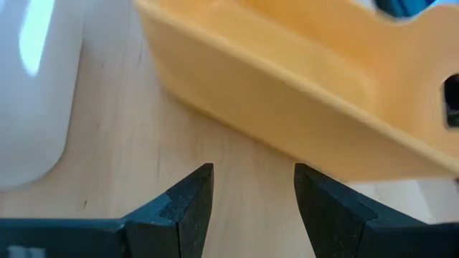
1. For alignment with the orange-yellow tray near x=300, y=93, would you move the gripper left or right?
Right
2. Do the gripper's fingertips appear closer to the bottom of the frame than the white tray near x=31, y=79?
Yes
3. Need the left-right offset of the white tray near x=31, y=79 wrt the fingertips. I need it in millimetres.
133 mm left
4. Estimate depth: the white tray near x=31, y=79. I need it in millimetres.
142 mm
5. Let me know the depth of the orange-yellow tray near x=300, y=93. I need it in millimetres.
92 mm
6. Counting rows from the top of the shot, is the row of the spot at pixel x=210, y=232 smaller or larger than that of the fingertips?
Larger
